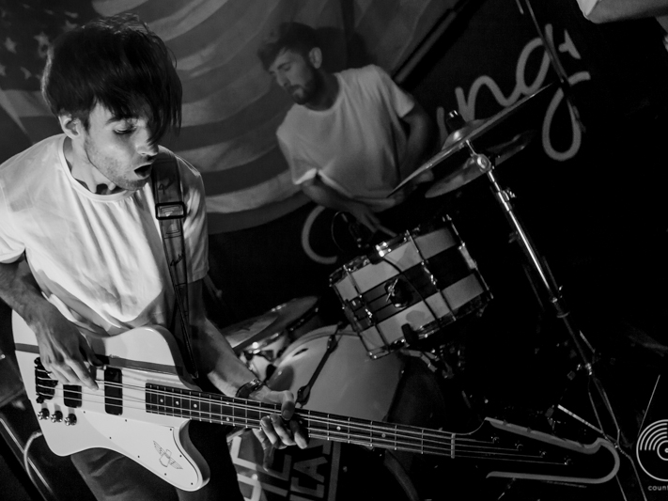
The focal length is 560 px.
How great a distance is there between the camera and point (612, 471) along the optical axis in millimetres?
2053

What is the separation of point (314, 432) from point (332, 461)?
0.53m

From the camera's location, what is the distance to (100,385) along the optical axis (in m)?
1.69

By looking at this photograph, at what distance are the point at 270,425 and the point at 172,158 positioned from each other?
0.90 meters

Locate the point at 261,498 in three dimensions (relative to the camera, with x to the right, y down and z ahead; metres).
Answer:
(-0.27, 0.93, 2.12)

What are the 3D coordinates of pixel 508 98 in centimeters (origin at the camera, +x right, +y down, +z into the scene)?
(79, -69, 255)

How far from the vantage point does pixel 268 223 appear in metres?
2.59

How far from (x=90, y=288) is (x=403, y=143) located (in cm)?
150

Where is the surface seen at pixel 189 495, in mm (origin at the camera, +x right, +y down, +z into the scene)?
(-420, 711, 1639)

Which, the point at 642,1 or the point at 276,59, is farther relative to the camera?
the point at 276,59

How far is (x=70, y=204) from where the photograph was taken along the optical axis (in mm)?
1769

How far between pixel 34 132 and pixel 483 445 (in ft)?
6.80

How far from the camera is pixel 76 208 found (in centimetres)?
177

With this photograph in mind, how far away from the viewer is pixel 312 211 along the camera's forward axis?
2.63 meters

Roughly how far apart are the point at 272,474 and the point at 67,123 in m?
1.41

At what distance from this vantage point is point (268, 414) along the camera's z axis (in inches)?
64.1

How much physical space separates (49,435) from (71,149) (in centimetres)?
88

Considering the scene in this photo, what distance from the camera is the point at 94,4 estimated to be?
233cm

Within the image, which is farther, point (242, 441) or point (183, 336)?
point (242, 441)

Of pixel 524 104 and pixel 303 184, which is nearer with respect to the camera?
pixel 524 104

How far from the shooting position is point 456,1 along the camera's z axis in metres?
2.47

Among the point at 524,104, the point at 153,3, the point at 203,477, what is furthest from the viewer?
the point at 153,3

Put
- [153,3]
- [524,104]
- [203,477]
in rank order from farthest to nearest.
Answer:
[153,3] > [524,104] > [203,477]
